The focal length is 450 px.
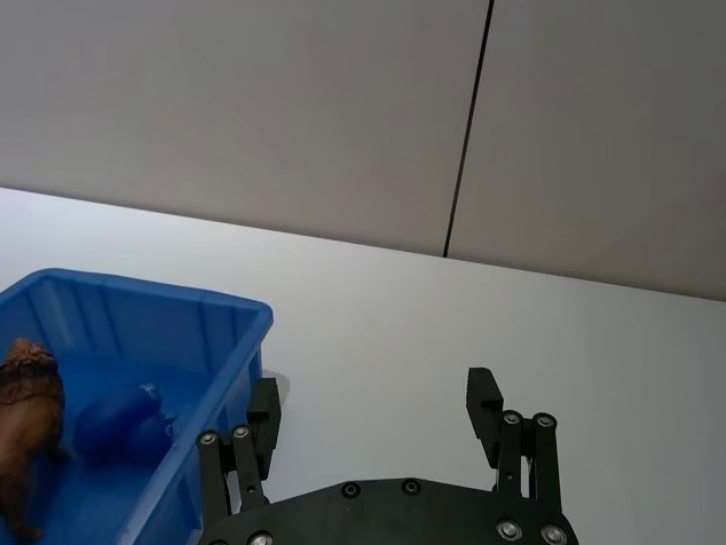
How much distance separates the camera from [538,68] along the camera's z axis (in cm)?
41.5

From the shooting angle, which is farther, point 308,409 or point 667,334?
point 667,334

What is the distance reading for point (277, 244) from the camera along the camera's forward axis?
518 mm

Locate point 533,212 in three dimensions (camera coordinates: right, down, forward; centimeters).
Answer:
(18.3, -6.5, 48.4)

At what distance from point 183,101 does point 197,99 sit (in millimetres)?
17

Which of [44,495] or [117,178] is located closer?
[44,495]

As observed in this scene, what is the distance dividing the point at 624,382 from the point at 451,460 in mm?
177

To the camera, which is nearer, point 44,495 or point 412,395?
point 44,495

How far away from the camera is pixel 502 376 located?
0.366 metres

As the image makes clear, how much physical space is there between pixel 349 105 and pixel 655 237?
34.8cm

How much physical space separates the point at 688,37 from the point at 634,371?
28.7cm

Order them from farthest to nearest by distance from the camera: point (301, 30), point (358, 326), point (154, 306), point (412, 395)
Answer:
point (301, 30), point (358, 326), point (412, 395), point (154, 306)

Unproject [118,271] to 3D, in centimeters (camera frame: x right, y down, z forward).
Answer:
(-24.7, -0.1, 45.0)

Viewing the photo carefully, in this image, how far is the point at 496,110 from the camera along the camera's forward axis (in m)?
0.440

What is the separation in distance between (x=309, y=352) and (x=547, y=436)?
0.828 feet

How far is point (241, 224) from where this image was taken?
562 mm

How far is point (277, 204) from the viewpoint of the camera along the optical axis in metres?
0.540

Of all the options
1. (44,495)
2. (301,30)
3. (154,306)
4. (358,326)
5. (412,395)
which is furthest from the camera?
(301,30)

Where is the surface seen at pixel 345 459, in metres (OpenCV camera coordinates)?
(-0.011, 0.121, 0.290)

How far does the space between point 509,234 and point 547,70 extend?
0.169 metres

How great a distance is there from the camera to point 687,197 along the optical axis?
0.444 metres

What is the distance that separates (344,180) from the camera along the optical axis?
0.509 metres

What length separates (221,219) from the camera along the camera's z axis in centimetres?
56.4
